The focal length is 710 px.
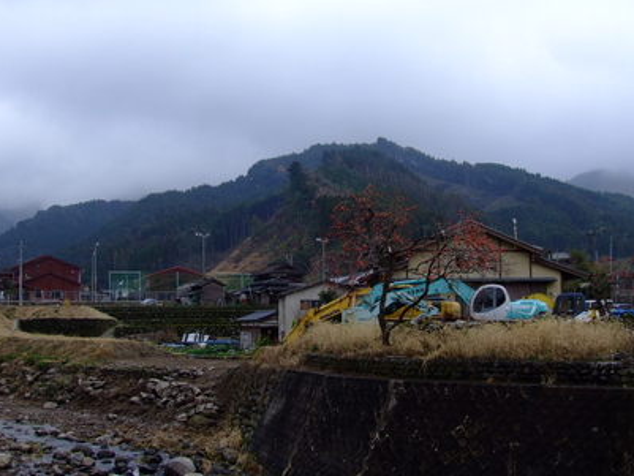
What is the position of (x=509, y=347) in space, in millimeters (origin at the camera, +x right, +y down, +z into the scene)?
(3755, 2132, 13615)

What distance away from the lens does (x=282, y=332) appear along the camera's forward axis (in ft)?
148

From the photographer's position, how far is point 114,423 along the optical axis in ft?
80.6

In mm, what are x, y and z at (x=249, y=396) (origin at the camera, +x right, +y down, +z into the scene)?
(-2003, 4673, 20541)

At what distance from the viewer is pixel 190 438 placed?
20.7m

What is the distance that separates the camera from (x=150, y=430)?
22.5 metres

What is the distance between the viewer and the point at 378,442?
1351 cm

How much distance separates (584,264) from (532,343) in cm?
4170

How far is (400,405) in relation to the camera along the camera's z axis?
13.6 meters

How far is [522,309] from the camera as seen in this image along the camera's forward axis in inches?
832

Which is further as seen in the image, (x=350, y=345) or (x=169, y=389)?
(x=169, y=389)

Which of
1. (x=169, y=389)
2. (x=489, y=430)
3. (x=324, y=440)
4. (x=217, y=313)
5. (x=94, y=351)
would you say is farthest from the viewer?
(x=217, y=313)

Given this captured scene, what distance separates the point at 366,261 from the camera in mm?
17905

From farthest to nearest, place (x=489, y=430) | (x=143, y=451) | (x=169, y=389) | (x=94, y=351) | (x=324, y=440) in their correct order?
(x=94, y=351), (x=169, y=389), (x=143, y=451), (x=324, y=440), (x=489, y=430)

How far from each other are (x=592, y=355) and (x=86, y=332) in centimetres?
4287

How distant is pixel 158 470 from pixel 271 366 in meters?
4.48

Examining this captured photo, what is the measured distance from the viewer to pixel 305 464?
589 inches

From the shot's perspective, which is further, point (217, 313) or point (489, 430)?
point (217, 313)

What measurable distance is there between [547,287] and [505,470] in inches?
1076

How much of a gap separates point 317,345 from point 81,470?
6.75m

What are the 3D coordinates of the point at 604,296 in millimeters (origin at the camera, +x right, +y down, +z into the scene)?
(16706, 3431, 40809)

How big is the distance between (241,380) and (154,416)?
4.29 m

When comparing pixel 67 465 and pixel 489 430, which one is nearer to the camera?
pixel 489 430
